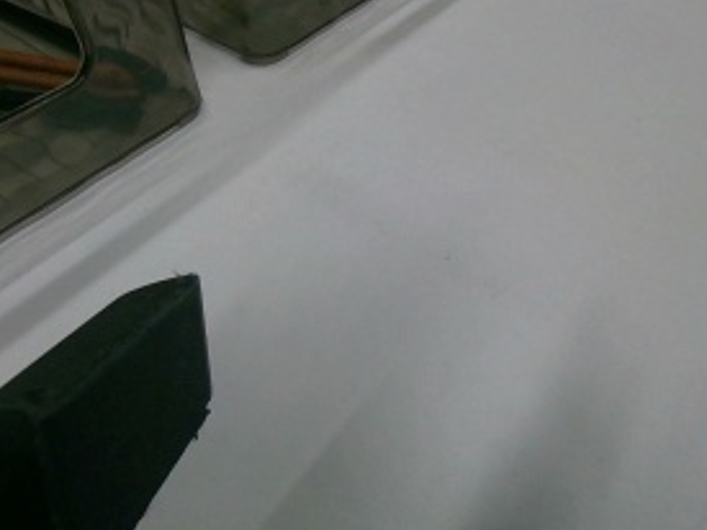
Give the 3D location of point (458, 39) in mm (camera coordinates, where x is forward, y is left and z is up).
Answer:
(232, -45, 95)

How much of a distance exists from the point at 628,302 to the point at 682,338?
0.02 metres

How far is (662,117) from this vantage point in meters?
0.20

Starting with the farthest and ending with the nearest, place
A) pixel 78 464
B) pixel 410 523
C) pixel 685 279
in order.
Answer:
pixel 685 279
pixel 410 523
pixel 78 464

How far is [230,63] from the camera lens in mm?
222

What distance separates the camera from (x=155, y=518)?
0.12 metres

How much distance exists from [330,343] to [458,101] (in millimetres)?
111

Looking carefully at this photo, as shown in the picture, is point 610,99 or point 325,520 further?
point 610,99

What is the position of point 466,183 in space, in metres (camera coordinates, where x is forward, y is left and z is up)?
(0.181, -0.037, 0.027)

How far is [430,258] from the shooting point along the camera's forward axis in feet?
0.54

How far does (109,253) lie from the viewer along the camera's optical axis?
0.548 ft

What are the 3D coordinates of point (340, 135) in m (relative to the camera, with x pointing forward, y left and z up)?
(0.196, 0.004, 0.045)

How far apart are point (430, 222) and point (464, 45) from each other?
100mm

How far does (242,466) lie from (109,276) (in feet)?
0.23

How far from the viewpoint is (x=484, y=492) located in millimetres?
123

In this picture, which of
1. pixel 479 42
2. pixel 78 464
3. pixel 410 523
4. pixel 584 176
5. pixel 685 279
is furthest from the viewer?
pixel 479 42

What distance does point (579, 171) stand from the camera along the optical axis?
0.18 m

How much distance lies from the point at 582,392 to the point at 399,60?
0.15 metres

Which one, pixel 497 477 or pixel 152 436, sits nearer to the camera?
pixel 152 436

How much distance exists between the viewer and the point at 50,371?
0.07m

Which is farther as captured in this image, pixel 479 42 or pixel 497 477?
pixel 479 42

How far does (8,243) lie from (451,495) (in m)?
0.14

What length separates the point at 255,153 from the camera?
0.628 feet
